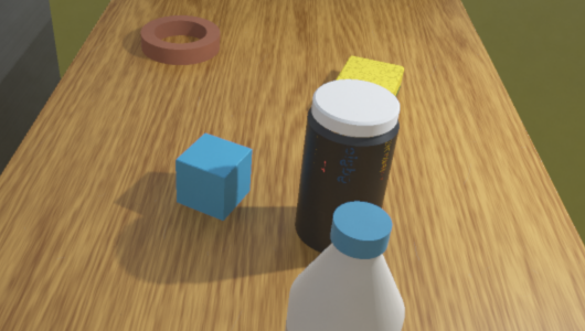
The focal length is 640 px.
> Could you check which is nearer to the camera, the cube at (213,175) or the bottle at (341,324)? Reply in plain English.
Of the cube at (213,175) and the bottle at (341,324), the one in front from the camera's view is the bottle.
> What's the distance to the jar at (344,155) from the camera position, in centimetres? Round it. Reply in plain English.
The jar at (344,155) appears at a camera distance of 53 centimetres.
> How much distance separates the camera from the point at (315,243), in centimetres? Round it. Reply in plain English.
The distance between the lens and the point at (315,243) is 60 centimetres.
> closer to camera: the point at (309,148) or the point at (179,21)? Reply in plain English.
When the point at (309,148) and the point at (179,21) are compared by distance to the camera, the closer is the point at (309,148).
